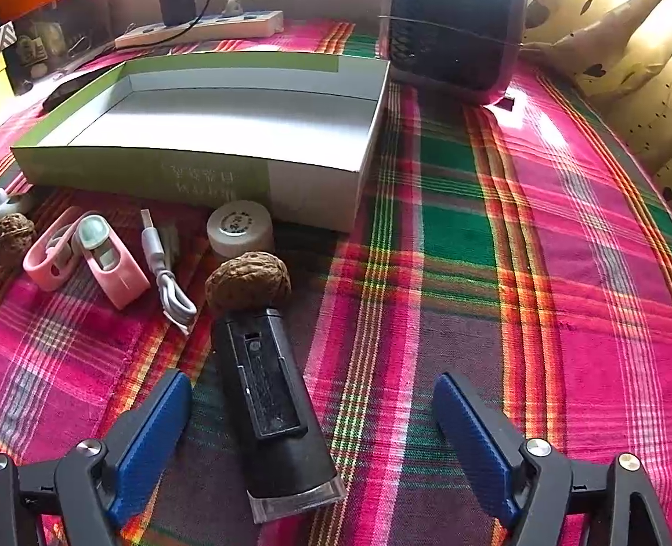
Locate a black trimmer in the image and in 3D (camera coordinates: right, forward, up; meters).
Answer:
(272, 401), at (-0.017, 0.093, -0.036)

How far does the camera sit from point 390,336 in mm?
133

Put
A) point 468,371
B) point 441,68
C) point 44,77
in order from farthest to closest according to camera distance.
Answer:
point 44,77
point 441,68
point 468,371

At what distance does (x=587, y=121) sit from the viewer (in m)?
0.30

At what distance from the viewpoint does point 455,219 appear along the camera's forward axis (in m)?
0.17

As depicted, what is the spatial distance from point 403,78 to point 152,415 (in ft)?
0.98

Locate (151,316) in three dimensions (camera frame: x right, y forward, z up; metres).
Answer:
(-0.075, 0.131, -0.018)

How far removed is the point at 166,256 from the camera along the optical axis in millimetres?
139

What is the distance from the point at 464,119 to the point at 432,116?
0.03m

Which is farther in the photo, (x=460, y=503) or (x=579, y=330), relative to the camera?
(x=579, y=330)

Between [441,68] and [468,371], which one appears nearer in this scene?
[468,371]

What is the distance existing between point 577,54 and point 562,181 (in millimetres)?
340

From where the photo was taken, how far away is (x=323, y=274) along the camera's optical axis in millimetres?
149

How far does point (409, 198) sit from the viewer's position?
18.2 cm

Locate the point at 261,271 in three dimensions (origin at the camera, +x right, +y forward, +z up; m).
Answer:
(-0.024, 0.114, 0.001)

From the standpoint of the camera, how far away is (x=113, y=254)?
0.13 m

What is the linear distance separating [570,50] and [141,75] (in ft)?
1.76

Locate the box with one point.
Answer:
(197, 175)

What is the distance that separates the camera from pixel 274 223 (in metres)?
0.17
